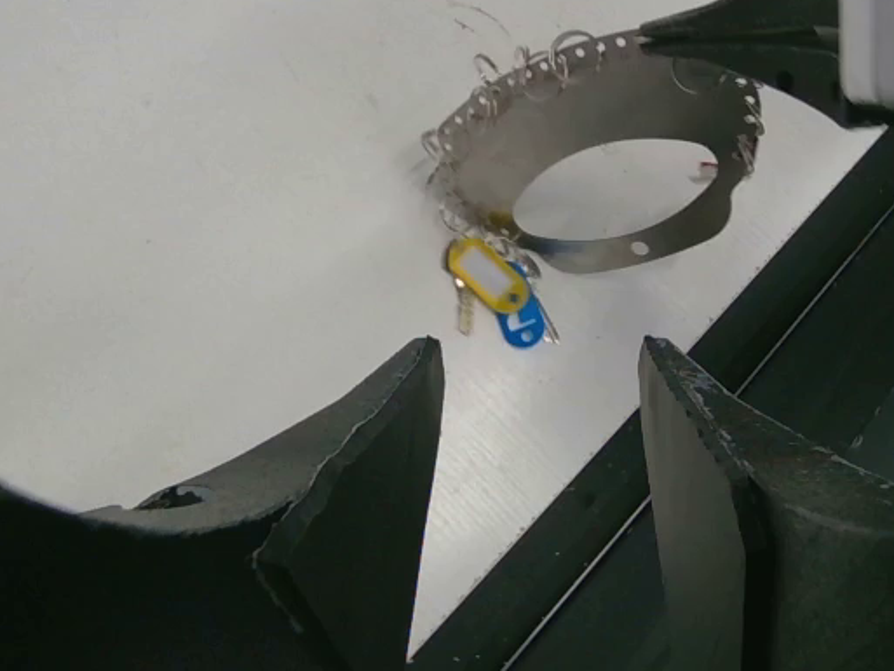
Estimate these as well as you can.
Q1. Need to know: does aligning with the small blue tag require a leftward move of the jaws?
A1. Yep

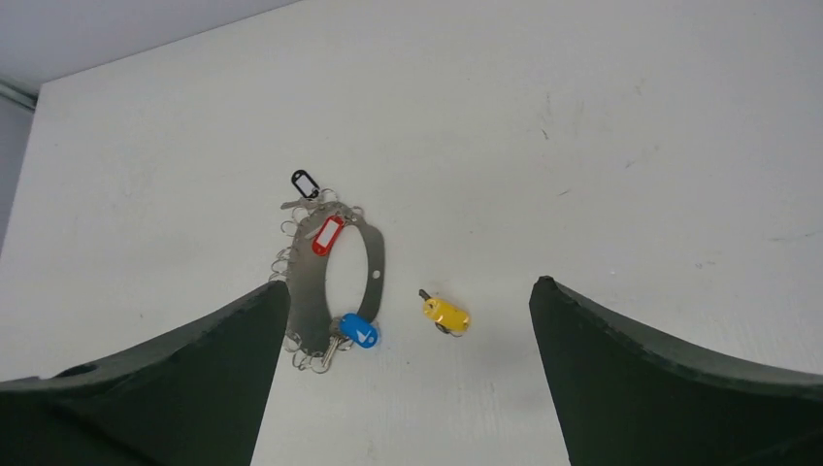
Q2. Need to know: does aligning with the red tag at x=333, y=227 require a leftward move of the jaws?
A2. Yep

